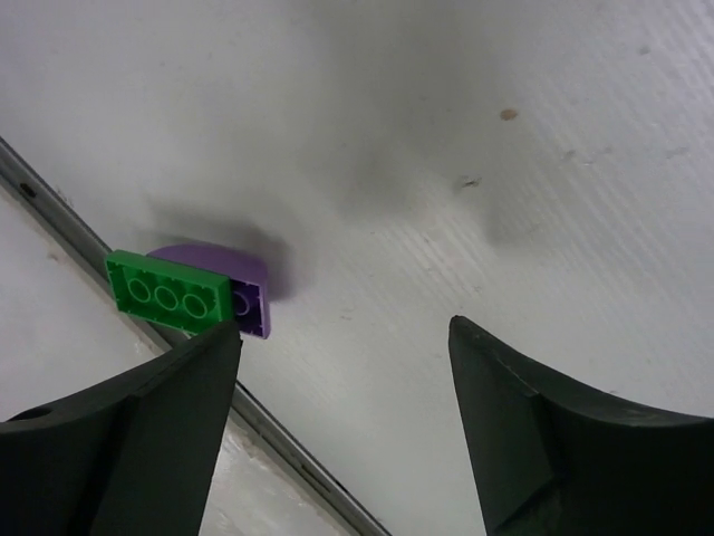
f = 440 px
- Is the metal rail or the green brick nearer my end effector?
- the green brick
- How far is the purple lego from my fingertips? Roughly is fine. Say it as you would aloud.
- seven centimetres
